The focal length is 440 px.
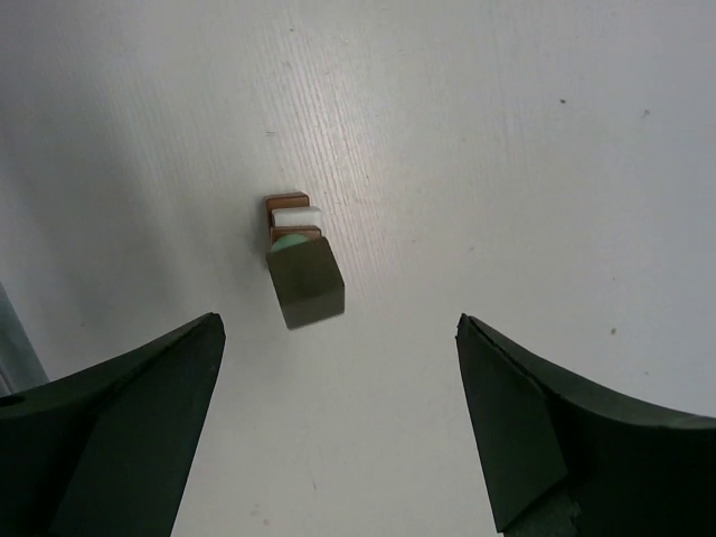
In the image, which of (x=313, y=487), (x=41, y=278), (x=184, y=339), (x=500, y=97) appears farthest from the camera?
(x=313, y=487)

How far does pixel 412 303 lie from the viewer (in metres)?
0.374

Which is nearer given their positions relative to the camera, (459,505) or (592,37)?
(592,37)

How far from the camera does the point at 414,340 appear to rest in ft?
1.255

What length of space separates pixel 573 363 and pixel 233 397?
0.325 m

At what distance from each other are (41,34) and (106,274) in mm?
155

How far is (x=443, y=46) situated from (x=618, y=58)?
0.160 meters

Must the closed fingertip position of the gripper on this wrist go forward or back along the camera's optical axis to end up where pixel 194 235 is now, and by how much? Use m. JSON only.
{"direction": "forward", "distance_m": 0.168}

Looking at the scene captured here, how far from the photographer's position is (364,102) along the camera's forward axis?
0.325 meters

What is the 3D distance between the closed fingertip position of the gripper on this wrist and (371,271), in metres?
0.210

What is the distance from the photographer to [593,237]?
15.89 inches

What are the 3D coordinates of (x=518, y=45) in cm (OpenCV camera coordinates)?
(12.7, -18.2, 34.4)

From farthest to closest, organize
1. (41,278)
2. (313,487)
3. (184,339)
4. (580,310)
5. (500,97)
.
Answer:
(580,310) → (313,487) → (500,97) → (41,278) → (184,339)

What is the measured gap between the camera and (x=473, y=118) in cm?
34.9

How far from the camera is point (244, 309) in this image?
33.9cm

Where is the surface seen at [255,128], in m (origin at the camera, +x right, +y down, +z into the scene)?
(-0.073, -0.105, 0.311)

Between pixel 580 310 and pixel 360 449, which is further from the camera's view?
pixel 580 310

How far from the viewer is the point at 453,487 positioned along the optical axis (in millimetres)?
432

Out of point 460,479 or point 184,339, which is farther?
point 460,479

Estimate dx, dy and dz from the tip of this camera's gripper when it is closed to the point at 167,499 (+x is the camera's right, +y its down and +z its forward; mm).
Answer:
(-41, 39, -42)

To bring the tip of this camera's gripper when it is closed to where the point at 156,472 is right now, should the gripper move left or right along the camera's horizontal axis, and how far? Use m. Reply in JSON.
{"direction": "left", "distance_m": 0.041}

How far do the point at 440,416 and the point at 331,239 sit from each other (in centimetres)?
19.8

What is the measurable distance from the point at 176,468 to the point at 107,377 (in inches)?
1.48

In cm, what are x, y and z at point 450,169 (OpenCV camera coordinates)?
(7.4, -8.5, 35.4)

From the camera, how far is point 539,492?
83 mm

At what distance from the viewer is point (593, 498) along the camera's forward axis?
0.065 m

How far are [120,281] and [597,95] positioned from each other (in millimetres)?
412
